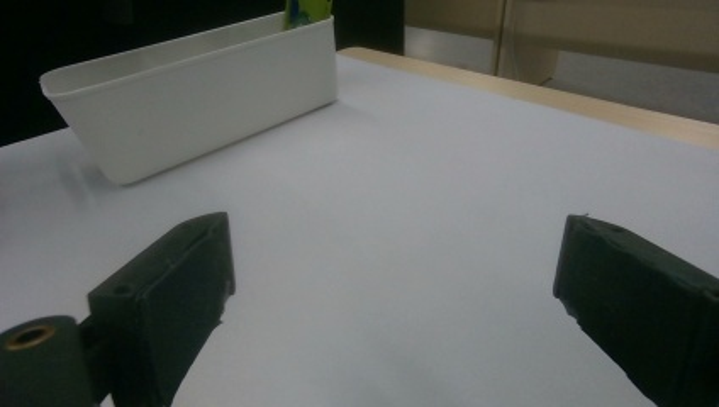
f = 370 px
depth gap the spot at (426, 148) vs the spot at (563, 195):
7 centimetres.
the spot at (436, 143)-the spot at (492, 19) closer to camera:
The spot at (436, 143).
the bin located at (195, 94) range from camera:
34 centimetres.
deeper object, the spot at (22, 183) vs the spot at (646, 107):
The spot at (646, 107).
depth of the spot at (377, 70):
53 centimetres.
